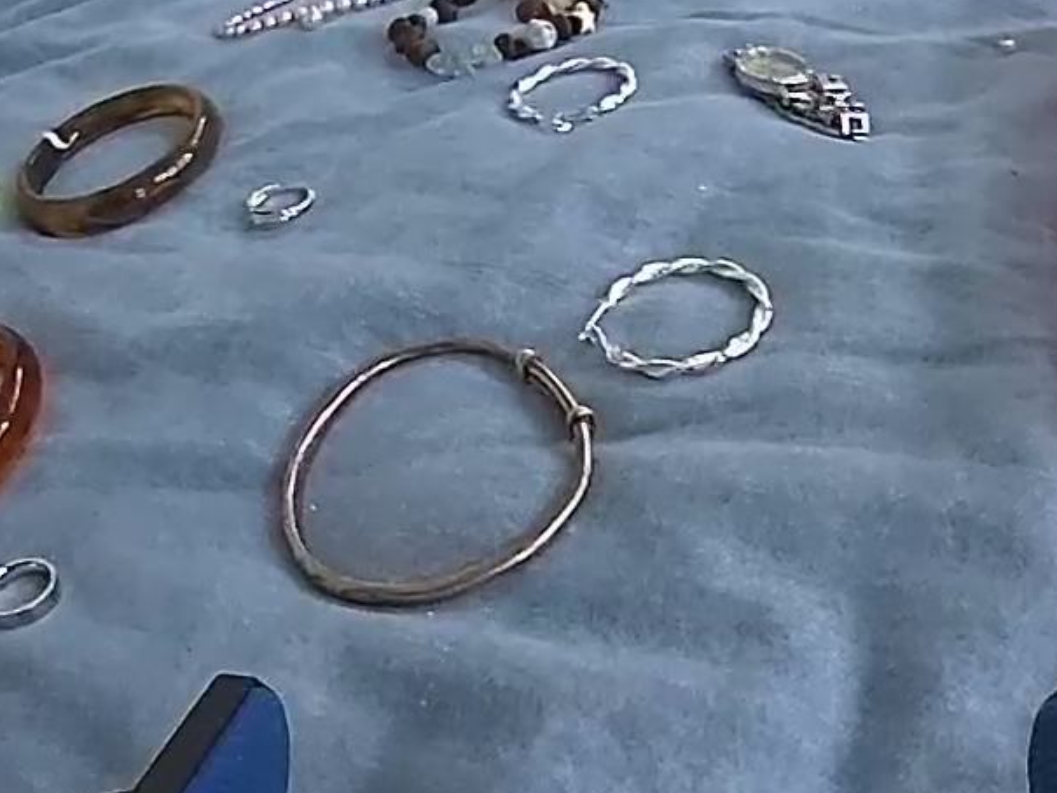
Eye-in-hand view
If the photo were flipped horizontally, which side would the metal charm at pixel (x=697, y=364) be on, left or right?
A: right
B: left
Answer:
B
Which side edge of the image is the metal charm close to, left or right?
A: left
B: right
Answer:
B
